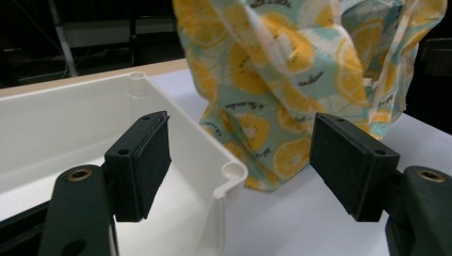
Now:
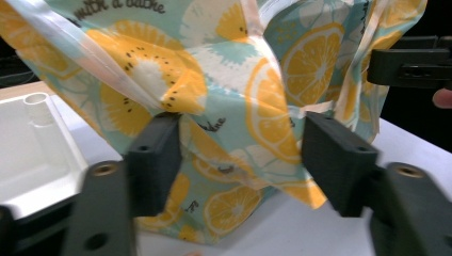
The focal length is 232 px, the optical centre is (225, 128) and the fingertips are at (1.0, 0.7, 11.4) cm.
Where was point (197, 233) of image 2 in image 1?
[259, 182]
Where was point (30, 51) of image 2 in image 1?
[192, 29]
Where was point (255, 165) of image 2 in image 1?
[332, 111]
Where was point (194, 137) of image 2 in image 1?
[286, 90]
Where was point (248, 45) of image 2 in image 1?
[334, 30]
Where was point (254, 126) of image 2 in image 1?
[339, 79]
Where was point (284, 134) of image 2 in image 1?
[357, 85]
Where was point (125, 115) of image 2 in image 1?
[239, 75]
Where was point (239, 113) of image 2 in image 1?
[332, 69]
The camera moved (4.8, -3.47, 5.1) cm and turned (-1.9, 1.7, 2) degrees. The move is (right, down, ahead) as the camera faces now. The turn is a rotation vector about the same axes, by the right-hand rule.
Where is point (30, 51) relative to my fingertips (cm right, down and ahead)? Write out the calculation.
In image 1: (192, 29)
Lens distortion: small
Corrected for the turn = (192, 29) rotated by (1.9, -1.7, -2) degrees = (181, 21)
Parallax in x = 181 − 30 = 151 px
Pixels from centre = 181 − 225 = -44 px
Depth = (focal length × move right − pixels from centre × move ahead) ÷ parallax = (232 × 4.8 − (-44) × 5.1) ÷ 151 = (1113.6 − (-224.4)) ÷ 151 = 1338 ÷ 151 = 8.9 cm
Right of the camera = (x − centre x) × depth ÷ focal length = (30 − 225) × 8.9 ÷ 232 = -7.5 cm
Down from the camera = (y − centre y) × depth ÷ focal length = (51 − 128) × 8.9 ÷ 232 = -3.0 cm
From the fingertips = (right, down, depth) − fingertips = (-7.5, -3.0, 8.9) − (1.0, 0.7, 11.4) = (-8.5, -3.7, -2.5) cm
Would closing now pinch that exact spot? no
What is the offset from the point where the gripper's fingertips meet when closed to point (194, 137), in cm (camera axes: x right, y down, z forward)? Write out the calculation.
In image 1: (286, 90)
Lens distortion: small
Corrected for the turn = (286, 90) rotated by (1.9, -1.7, -2) degrees = (278, 80)
Parallax in x = 278 − 194 = 84 px
Pixels from centre = 278 − 225 = 53 px
Depth = (focal length × move right − pixels from centre × move ahead) ÷ parallax = (232 × 4.8 − 53 × 5.1) ÷ 84 = (1113.6 − 270.3) ÷ 84 = 843.3 ÷ 84 = 10.0 cm
Right of the camera = (x − centre x) × depth ÷ focal length = (194 − 225) × 10.0 ÷ 232 = -1.3 cm
Down from the camera = (y − centre y) × depth ÷ focal length = (137 − 128) × 10.0 ÷ 232 = 0.4 cm
From the fingertips = (right, down, depth) − fingertips = (-1.3, 0.4, 10.0) − (1.0, 0.7, 11.4) = (-2.3, -0.3, -1.4) cm
Would closing now pinch that exact spot? maybe
